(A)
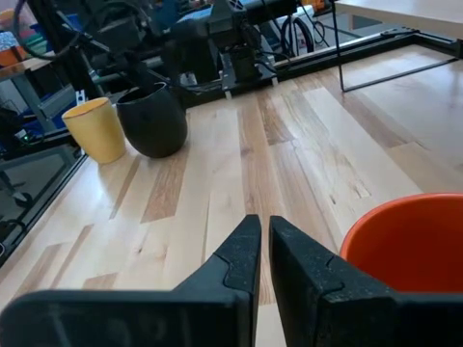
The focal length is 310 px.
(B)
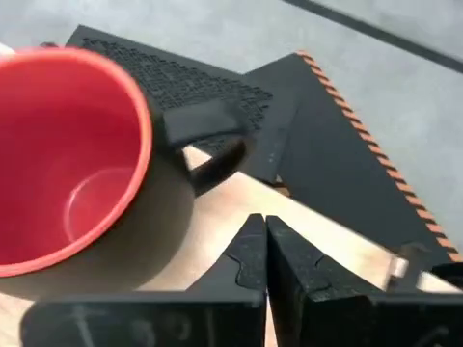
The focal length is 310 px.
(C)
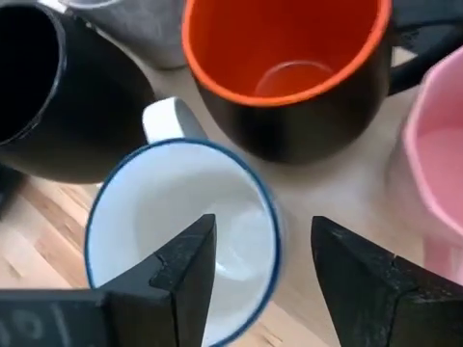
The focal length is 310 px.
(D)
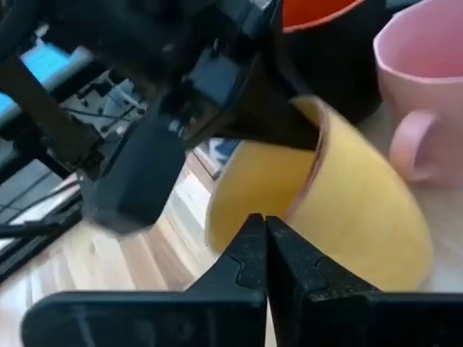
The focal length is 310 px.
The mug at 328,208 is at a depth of 121 millimeters.
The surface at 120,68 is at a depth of 136 millimeters.
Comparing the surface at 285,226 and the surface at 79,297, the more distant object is the surface at 285,226.
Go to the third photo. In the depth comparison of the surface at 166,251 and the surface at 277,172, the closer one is the surface at 166,251.
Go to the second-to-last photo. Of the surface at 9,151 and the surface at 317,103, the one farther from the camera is the surface at 9,151.
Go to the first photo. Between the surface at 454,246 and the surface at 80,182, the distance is 554 millimeters.
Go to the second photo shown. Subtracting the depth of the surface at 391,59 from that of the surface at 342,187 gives -282 millimeters.
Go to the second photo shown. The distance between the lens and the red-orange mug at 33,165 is 150 millimeters.
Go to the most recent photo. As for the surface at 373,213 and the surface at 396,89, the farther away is the surface at 396,89.
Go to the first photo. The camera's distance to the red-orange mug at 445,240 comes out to 135 millimeters.
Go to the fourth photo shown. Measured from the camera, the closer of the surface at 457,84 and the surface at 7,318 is the surface at 457,84.
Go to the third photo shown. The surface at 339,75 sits 110 millimeters from the camera.
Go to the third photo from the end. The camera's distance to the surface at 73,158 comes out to 160 millimeters.
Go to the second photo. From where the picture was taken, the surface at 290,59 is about 1338 millimeters away.
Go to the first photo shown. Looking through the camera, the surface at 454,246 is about 134 millimeters away.
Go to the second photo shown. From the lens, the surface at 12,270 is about 92 millimeters away.
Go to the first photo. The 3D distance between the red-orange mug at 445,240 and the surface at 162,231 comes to 294 millimeters.
